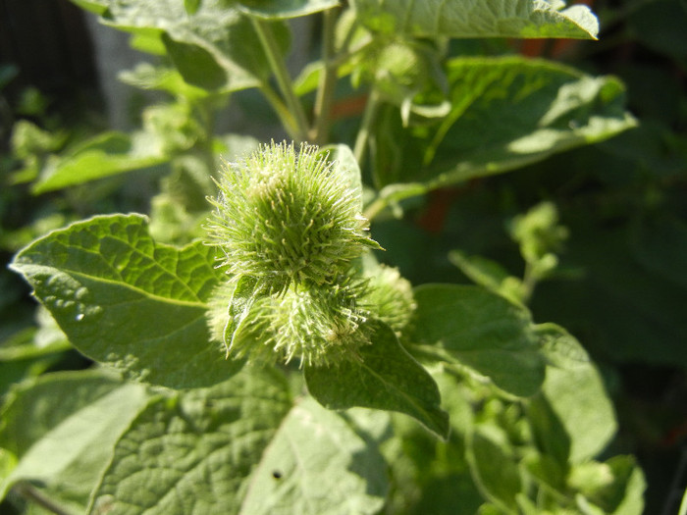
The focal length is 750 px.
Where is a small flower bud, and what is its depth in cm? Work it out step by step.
Location: (304, 327)
Edge pixels: (234, 338), (366, 316)
Span in the image = sqrt((366 - 234)**2 + (338 - 316)**2) = 134 px
Physical span ~ 1.9 cm
Depth = focal length * physical span / span in the image = 750 * 1.9 / 134 = 10.6 cm
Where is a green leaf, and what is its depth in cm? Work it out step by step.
Location: (241, 455)
Edge pixels: (114, 455), (379, 457)
Span in the image = sqrt((379 - 114)**2 + (457 - 455)**2) = 265 px
Physical span ~ 4.5 cm
Depth = focal length * physical span / span in the image = 750 * 4.5 / 265 = 12.7 cm
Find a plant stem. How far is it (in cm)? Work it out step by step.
Location: (326, 79)
Edge pixels: (320, 143), (332, 9)
Span in the image = sqrt((332 - 320)**2 + (143 - 9)**2) = 135 px
Physical span ~ 2.6 cm
Depth = focal length * physical span / span in the image = 750 * 2.6 / 135 = 14.4 cm
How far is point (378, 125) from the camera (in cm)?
15.2
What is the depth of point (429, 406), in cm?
10.6
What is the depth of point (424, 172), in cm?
15.2
